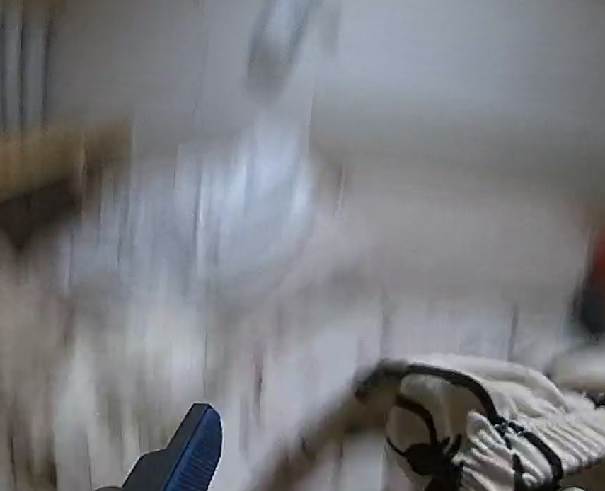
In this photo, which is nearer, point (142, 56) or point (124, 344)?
point (124, 344)

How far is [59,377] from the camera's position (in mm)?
455

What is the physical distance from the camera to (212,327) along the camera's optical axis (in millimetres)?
620

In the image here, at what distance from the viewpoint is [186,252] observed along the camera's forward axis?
76.4 cm

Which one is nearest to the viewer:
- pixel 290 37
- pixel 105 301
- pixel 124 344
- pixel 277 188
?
pixel 124 344

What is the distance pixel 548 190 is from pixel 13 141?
1529 millimetres

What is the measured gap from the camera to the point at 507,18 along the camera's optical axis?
114.7cm

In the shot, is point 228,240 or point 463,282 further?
point 463,282

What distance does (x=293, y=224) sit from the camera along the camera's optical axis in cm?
80.1

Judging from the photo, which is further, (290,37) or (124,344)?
(290,37)

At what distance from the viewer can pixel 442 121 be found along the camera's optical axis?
1264 mm

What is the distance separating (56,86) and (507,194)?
1.437 m

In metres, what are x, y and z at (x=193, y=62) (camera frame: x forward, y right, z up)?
(1.214, -0.334, 0.561)

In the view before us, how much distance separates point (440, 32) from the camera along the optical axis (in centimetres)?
117.7

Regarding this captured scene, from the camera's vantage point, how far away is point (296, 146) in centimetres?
87.7

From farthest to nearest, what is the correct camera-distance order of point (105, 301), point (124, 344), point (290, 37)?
point (290, 37)
point (105, 301)
point (124, 344)

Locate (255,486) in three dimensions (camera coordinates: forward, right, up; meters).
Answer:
(0.441, -0.058, -0.273)

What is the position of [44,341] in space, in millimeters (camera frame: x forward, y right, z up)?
(499, -348, -117)

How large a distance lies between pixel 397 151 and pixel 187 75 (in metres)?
0.685

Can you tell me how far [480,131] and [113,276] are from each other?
112.9cm

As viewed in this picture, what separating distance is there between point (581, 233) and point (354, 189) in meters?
0.613

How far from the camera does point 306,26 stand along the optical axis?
117.9 centimetres

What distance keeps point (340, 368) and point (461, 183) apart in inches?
29.48
